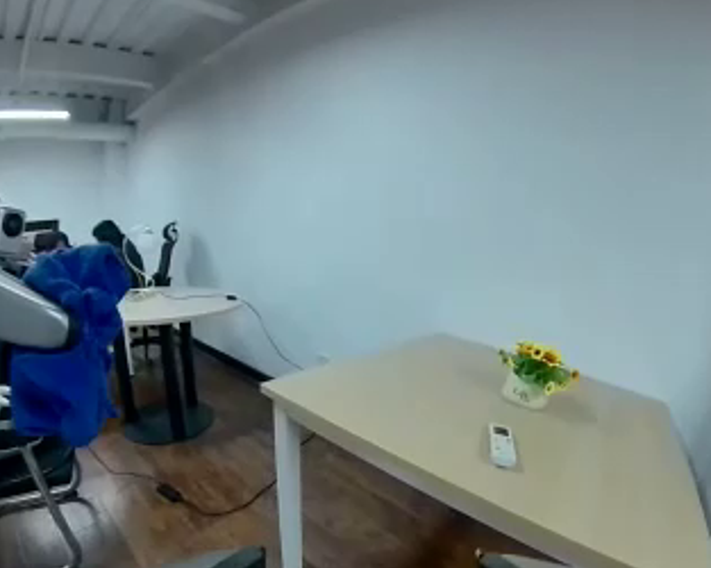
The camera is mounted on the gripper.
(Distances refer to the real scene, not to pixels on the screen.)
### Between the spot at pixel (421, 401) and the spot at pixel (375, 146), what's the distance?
Approximately 1.37 metres.

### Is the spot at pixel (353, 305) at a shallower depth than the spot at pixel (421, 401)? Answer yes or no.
No.

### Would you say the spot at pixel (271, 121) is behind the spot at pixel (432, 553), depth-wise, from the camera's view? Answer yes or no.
Yes.

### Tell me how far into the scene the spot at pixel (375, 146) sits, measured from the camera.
Approximately 1.73 metres.

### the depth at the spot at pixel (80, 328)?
Approximately 0.17 metres.

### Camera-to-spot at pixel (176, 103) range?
Approximately 3.27 metres.

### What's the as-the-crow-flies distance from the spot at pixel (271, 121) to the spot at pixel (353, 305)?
Approximately 1.39 metres.

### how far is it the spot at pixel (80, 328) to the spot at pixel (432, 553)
Approximately 1.29 metres.

